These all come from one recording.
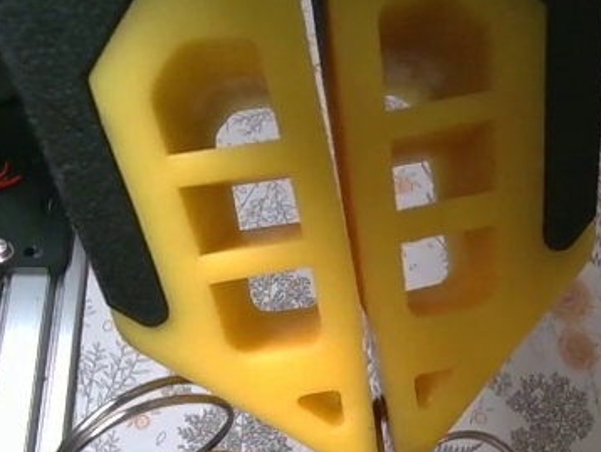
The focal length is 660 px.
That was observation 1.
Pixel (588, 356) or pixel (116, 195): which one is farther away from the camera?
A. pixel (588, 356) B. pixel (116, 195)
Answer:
A
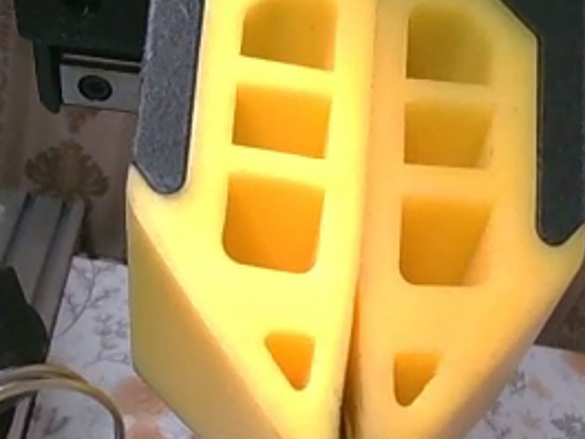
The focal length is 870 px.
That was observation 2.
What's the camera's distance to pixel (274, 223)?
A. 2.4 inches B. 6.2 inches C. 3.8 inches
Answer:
C
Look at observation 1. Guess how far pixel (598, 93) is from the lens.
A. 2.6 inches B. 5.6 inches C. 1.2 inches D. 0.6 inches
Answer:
A
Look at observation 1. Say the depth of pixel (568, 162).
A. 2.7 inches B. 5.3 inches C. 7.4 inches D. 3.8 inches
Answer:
A
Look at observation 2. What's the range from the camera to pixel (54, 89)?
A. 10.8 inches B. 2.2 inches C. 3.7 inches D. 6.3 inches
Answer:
D
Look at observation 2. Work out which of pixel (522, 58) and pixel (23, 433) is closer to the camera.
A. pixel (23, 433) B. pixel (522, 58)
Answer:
B
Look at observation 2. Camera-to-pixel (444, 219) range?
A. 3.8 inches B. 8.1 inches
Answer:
A
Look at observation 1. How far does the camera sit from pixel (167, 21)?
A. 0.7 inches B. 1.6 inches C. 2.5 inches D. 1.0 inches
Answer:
C
